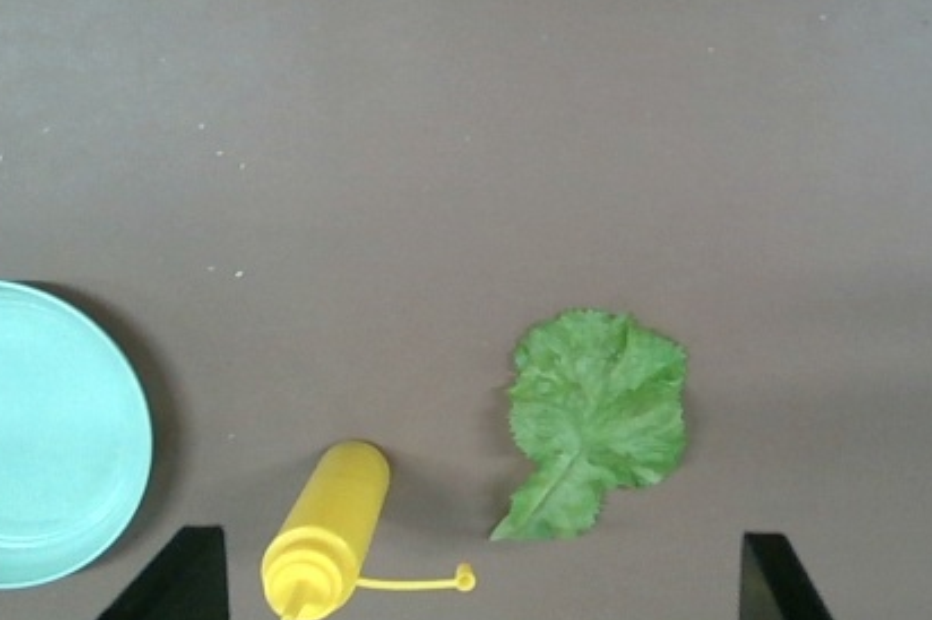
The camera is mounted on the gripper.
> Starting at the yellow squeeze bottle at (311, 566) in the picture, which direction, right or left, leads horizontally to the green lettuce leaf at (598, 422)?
right
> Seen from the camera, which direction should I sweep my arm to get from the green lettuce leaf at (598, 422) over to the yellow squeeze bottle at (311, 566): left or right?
left
